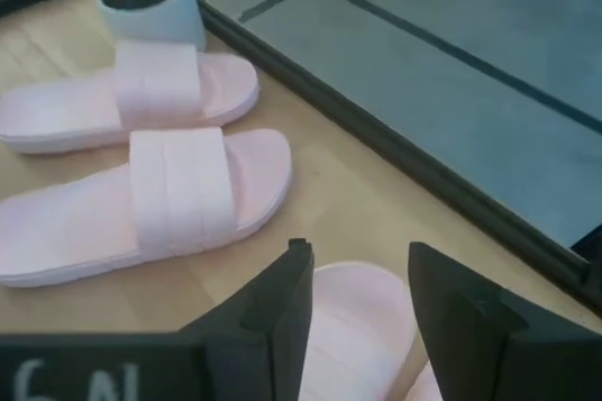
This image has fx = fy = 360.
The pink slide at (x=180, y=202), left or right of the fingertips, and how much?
12.1 cm to the left.
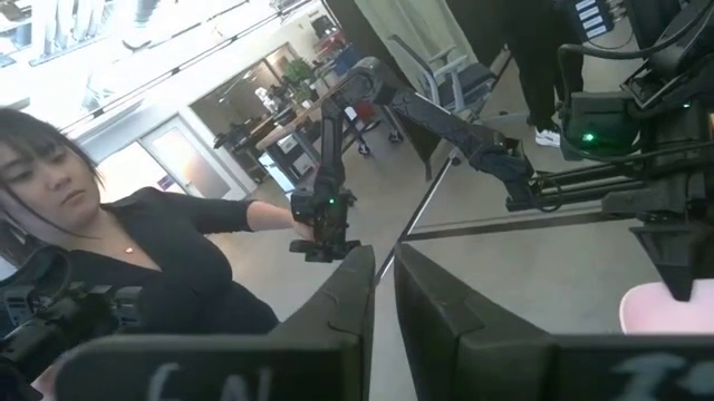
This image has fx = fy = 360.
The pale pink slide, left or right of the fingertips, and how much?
29.7 cm to the right.
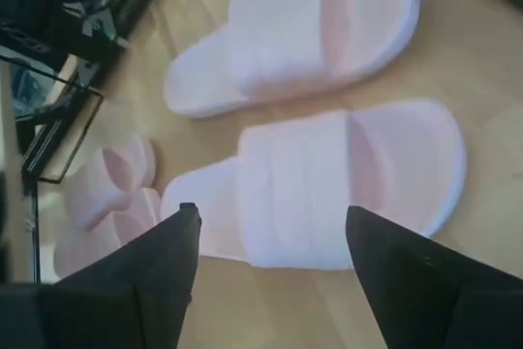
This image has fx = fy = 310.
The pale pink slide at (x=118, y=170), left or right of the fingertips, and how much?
16.7 cm to the left.
